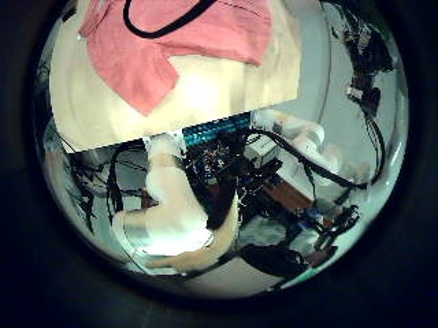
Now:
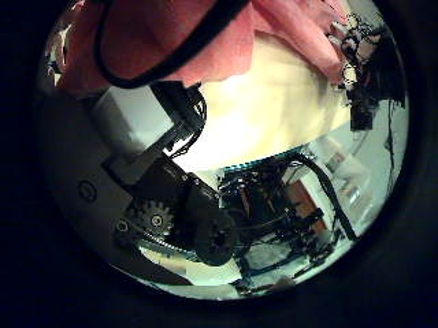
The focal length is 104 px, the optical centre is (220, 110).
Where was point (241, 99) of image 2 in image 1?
[186, 72]
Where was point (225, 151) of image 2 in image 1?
[180, 110]
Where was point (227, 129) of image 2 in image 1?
[179, 91]
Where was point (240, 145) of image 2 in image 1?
[189, 105]
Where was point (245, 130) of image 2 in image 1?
[191, 93]
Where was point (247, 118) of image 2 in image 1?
[190, 84]
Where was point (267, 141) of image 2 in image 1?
[209, 104]
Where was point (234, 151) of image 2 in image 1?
[186, 110]
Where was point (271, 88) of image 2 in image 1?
[203, 66]
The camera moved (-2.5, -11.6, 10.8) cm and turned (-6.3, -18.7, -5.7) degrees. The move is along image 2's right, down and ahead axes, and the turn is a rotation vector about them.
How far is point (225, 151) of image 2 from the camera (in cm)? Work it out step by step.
In image 1: (180, 110)
Lens distortion: small
With the camera's turn undone = (180, 110) rotated by (6.3, 18.7, 5.7) degrees = (216, 97)
Parallax in y = 97 - 151 = -54 px
Pixels from centre = 97 - 110 = -13 px
Depth = (focal length * move down - pixels from centre * move ahead) / parallax = (104 * (-11.6) - (-13) * 10.8) / (-54) = (-1206.4 - (-140.4)) / (-54) = -1066 / (-54) = 19.7 cm
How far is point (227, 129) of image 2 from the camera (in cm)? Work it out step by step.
In image 1: (179, 91)
Lens distortion: small
With the camera's turn undone = (179, 91) rotated by (6.3, 18.7, 5.7) degrees = (217, 78)
Parallax in y = 78 - 129 = -51 px
Pixels from centre = 78 - 110 = -32 px
Depth = (focal length * move down - pixels from centre * move ahead) / parallax = (104 * (-11.6) - (-32) * 10.8) / (-51) = (-1206.4 - (-345.6)) / (-51) = -860.8 / (-51) = 16.9 cm
